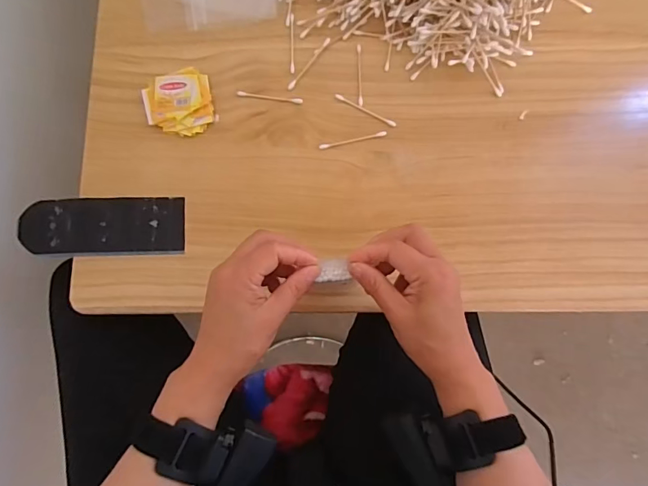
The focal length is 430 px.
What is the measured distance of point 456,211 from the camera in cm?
44.2

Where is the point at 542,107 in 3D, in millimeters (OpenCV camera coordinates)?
(234, -145, 459)

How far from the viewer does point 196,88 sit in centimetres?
45.5

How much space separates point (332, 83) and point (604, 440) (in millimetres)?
937

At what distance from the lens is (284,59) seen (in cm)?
47.1

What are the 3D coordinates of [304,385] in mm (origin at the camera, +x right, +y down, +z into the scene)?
(-22, 163, 490)

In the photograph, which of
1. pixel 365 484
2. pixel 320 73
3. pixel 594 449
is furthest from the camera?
pixel 594 449

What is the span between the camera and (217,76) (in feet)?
1.539

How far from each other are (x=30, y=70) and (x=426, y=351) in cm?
68.2

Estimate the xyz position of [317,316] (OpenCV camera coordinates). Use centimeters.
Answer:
(-1.4, 16.3, 95.0)

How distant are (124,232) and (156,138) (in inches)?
4.12

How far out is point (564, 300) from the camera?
1.398 ft

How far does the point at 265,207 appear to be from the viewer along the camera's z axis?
442 mm

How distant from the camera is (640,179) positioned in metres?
0.448

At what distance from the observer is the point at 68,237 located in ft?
1.447

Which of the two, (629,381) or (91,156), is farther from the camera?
(629,381)

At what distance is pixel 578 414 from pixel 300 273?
87.5cm

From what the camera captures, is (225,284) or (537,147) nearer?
(225,284)

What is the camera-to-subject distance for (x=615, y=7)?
481 mm

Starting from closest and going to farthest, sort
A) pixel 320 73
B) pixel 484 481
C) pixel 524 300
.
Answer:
pixel 484 481, pixel 524 300, pixel 320 73

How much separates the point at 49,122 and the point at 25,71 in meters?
0.081

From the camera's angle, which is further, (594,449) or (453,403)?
(594,449)

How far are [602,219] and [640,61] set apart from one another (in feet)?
0.613
